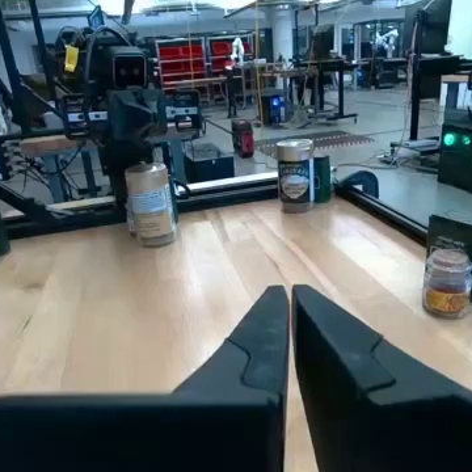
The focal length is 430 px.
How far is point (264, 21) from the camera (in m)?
4.929
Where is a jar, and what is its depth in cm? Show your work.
Pixel: (449, 281)
Opposite edges: (444, 316), (452, 249)
Size in the image = √((452 − 444)² + (316 − 249)²) = 67 px
Actual size ≈ 6.2 cm
Depth = focal length × actual size ÷ size in the image = 430 × 6.2 ÷ 67 = 39.8 cm
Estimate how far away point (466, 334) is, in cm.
37.2
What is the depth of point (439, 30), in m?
4.011
